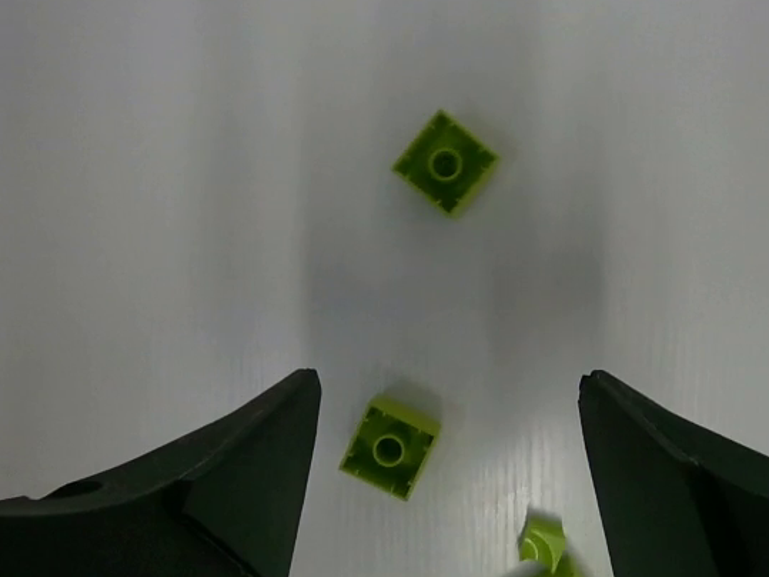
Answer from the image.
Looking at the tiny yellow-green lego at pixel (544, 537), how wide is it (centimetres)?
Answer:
1.9
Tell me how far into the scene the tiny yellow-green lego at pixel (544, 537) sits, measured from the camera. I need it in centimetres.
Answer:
24.0
